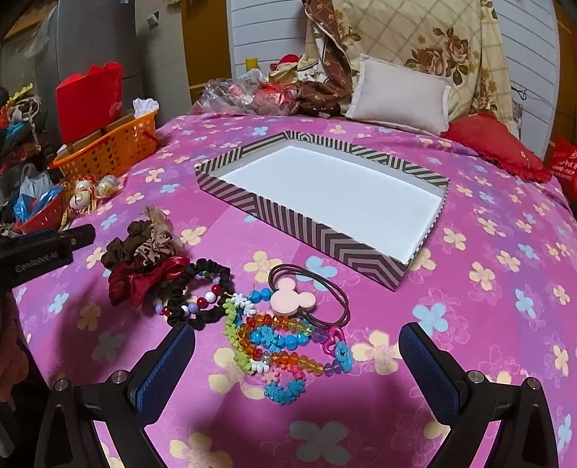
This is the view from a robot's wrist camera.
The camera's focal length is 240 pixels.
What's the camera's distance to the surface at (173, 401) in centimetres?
13.2
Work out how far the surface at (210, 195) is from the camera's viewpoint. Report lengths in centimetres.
35.3
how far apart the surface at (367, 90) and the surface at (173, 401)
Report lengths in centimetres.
107.3
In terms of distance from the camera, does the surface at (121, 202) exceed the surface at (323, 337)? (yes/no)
Yes
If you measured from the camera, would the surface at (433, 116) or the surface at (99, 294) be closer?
surface at (99, 294)
